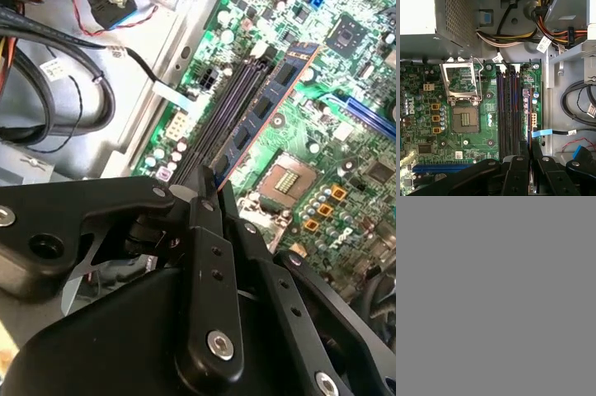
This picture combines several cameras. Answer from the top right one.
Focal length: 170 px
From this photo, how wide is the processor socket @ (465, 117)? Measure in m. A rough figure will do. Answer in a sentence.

The span of the processor socket @ (465, 117) from edge to edge is 0.04 meters.

